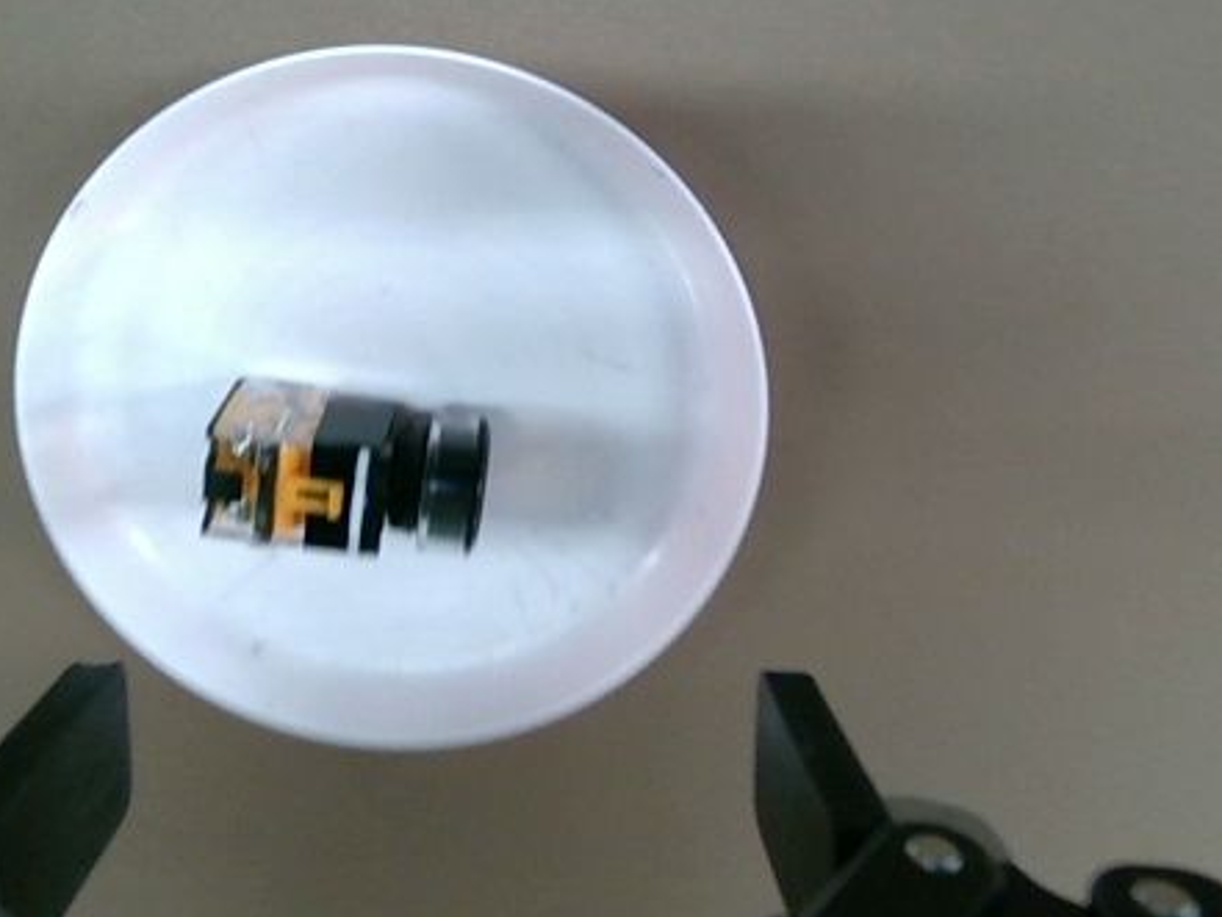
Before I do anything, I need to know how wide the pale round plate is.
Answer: 0.183 metres
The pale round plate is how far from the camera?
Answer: 0.268 metres
